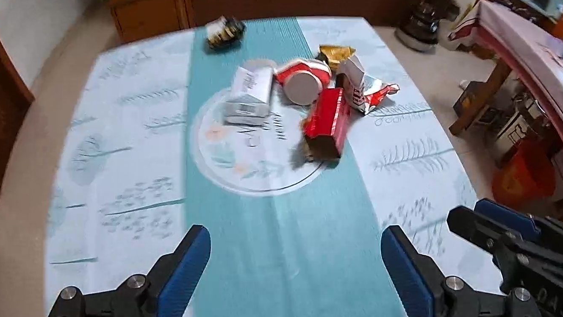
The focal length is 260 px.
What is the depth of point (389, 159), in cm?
35.0
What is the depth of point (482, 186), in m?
1.097
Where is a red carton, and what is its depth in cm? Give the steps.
Pixel: (325, 127)
Opposite edges: (317, 159), (335, 88)
Size in pixels = sqrt((335 - 317)^2 + (159 - 88)^2) = 73 px
True size ≈ 9.7 cm
Depth = focal length * true size / size in pixels = 260 * 9.7 / 73 = 34.5 cm
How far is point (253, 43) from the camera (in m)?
0.472
